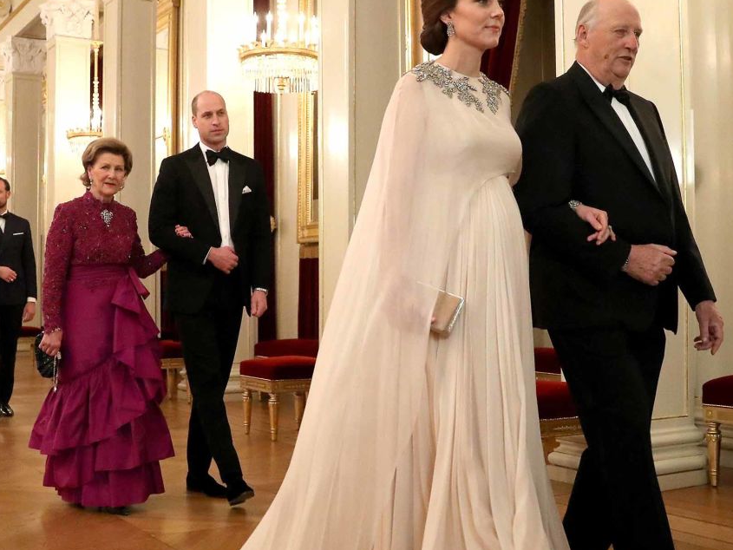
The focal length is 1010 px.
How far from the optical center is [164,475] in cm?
456

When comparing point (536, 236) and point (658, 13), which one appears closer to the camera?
point (536, 236)

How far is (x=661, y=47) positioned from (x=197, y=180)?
196cm

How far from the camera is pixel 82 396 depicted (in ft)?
12.8

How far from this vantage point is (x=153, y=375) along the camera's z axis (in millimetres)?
3918

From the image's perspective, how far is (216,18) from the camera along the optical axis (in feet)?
24.3

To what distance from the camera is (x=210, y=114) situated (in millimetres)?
3928

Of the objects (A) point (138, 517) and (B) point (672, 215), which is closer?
(B) point (672, 215)

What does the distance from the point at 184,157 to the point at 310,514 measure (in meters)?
2.20

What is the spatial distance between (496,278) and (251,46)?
5.06 m

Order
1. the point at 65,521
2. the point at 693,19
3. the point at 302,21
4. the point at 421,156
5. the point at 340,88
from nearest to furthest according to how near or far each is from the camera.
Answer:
1. the point at 421,156
2. the point at 65,521
3. the point at 693,19
4. the point at 340,88
5. the point at 302,21

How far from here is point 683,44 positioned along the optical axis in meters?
4.08

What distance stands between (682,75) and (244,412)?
3.68 metres

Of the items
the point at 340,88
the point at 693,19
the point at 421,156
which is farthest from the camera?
the point at 340,88

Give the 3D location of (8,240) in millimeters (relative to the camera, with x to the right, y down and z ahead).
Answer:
(-2574, -246, 7123)

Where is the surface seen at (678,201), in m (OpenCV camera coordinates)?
(0.79, -0.19, 2.59)

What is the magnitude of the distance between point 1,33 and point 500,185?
12.7 meters

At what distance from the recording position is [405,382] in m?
2.24

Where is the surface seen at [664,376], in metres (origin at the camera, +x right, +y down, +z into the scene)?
(1.22, 0.41, 4.18)

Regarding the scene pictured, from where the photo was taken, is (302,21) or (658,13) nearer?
(658,13)

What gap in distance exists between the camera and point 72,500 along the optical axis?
3886 mm

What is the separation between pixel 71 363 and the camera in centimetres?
394

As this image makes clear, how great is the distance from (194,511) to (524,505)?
1932mm
